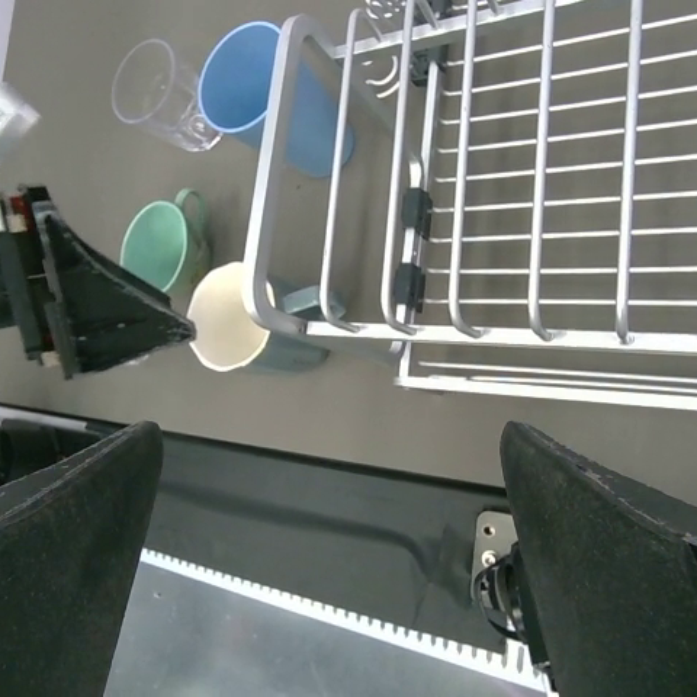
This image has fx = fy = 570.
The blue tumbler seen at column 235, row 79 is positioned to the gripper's left.
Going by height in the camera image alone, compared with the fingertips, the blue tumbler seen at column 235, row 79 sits higher.
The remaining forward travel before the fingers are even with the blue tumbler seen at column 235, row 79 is 39 cm.
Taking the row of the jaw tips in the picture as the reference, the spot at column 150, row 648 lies below it.
